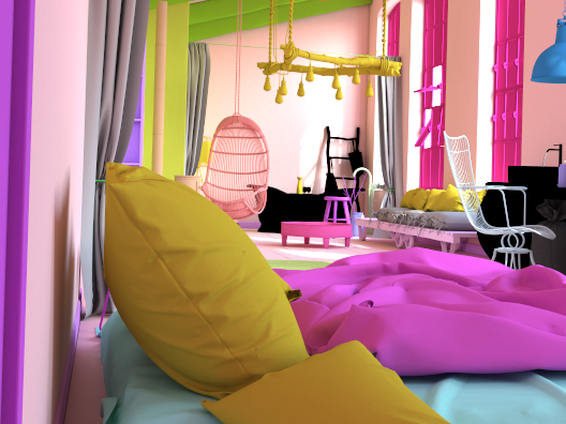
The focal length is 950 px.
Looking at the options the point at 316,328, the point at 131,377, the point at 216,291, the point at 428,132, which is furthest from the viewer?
the point at 428,132

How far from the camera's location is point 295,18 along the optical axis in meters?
15.6

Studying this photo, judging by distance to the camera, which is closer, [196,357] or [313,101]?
[196,357]

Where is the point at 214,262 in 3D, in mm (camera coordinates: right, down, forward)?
(-171, 127, 2387)

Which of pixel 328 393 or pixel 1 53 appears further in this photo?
pixel 328 393

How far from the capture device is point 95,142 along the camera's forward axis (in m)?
5.36

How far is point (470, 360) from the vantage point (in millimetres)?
2673

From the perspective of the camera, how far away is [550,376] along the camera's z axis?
283cm

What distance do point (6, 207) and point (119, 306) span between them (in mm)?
1299

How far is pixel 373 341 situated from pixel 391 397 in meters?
0.47

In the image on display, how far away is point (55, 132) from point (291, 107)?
13790mm

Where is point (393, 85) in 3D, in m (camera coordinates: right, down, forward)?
(1.67, -1.92, 14.32)

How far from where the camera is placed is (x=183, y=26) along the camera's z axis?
1221 cm

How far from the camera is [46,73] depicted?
5.80 ft

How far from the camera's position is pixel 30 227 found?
4.89 feet

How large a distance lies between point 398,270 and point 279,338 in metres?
1.44

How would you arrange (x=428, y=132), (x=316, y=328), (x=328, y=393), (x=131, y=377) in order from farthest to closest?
(x=428, y=132) > (x=316, y=328) > (x=131, y=377) > (x=328, y=393)

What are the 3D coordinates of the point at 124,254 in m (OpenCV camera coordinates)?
(-0.39, 0.10, 2.32)

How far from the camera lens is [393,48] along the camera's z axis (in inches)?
605

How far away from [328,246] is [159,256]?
9.11 meters

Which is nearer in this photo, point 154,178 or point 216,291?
point 216,291

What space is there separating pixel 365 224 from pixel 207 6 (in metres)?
3.78

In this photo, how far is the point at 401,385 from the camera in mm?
2238
